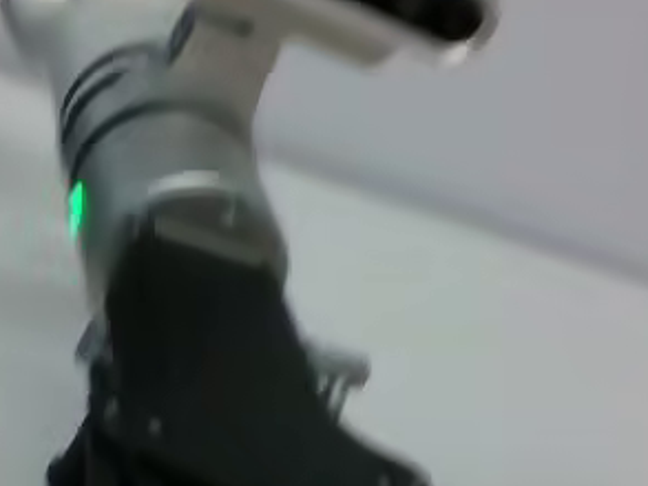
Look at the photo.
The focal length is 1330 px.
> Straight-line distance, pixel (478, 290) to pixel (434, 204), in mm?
109 millimetres
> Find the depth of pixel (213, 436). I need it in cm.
29.9 centimetres
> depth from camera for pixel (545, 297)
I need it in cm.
82.1 centimetres
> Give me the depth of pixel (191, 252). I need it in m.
0.356 metres
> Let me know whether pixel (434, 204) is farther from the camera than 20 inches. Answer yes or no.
yes
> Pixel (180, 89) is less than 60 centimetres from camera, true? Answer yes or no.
yes
